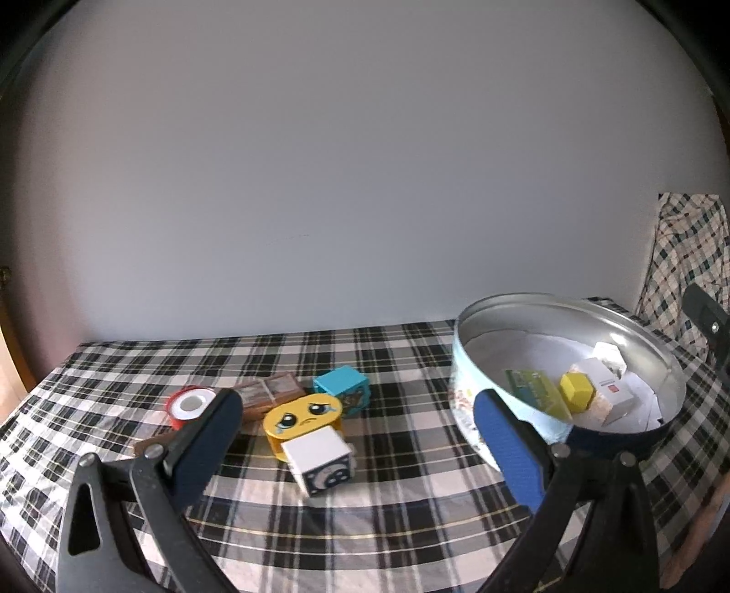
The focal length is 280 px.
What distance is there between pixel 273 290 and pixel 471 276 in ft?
0.925

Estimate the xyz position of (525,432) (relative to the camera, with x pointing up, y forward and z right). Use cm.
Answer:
(-3.9, 6.9, 5.3)

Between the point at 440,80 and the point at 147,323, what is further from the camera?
the point at 147,323

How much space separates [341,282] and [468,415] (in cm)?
23.9

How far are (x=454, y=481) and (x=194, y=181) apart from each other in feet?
1.415

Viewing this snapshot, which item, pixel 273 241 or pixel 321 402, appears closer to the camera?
pixel 321 402

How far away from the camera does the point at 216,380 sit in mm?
283

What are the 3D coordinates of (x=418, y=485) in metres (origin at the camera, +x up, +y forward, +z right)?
(-0.122, 0.162, 0.043)

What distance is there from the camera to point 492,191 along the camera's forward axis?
335mm

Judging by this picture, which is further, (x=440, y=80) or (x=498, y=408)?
(x=440, y=80)

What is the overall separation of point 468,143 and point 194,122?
0.373 meters

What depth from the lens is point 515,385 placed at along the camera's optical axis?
201 mm

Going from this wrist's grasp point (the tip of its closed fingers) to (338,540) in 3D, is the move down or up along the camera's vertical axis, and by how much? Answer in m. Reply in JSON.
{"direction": "down", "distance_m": 0.104}

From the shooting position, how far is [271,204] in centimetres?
32.3

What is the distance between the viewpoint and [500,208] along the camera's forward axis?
0.345 metres

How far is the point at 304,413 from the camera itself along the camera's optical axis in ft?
0.644

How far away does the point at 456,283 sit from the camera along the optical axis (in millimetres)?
385

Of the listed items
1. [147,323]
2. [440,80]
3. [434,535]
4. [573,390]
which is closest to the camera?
[434,535]

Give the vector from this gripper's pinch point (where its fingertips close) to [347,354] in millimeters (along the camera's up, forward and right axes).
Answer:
(-19, 201, -11)

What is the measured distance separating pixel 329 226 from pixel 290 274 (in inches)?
3.19

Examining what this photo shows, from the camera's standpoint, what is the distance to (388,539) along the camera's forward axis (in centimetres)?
12.4

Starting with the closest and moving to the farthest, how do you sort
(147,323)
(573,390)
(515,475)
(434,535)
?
(515,475) → (434,535) → (573,390) → (147,323)

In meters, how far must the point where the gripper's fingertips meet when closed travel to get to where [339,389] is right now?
0.099

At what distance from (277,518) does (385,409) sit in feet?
0.442

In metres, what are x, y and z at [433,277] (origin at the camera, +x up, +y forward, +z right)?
(0.045, 0.378, 0.108)

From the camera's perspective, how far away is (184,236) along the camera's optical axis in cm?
32.5

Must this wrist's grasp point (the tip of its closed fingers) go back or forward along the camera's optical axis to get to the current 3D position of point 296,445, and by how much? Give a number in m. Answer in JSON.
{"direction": "forward", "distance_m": 0.035}
